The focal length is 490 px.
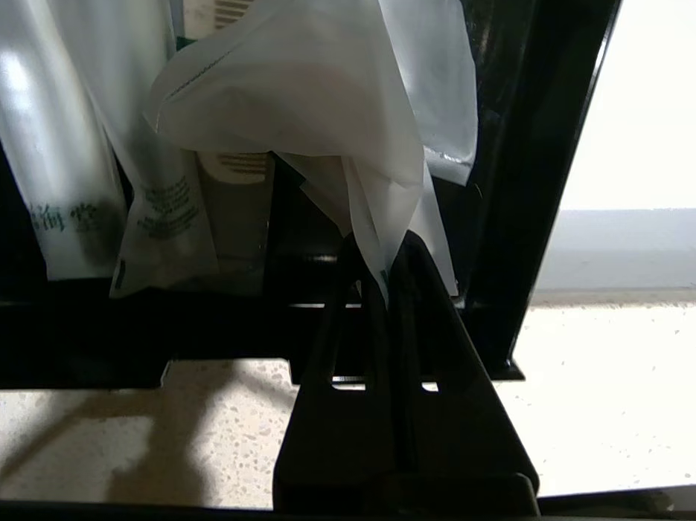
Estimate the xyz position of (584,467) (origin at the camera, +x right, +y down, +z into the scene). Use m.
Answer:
(0.136, 0.119, 0.277)

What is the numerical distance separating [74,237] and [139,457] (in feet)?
0.42

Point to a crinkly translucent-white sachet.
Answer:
(311,87)

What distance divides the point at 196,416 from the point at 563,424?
0.19 meters

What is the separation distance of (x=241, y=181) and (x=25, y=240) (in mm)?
81

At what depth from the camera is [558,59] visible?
143 millimetres

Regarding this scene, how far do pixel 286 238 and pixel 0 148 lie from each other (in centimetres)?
9.8

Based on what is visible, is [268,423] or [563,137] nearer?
[563,137]

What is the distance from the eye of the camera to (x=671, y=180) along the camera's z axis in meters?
0.35

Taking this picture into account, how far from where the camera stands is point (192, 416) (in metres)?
0.23

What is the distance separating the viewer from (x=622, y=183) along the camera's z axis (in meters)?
0.35

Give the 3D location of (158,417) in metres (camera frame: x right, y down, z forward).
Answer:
(-0.089, 0.073, 0.222)

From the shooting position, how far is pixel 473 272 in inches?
7.78

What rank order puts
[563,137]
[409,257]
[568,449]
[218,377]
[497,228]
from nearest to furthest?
[409,257]
[563,137]
[497,228]
[218,377]
[568,449]

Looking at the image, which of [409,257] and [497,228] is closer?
[409,257]

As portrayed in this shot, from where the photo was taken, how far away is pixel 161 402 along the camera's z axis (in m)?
0.22

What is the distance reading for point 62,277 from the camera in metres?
0.17

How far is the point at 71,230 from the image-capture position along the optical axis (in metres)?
0.15
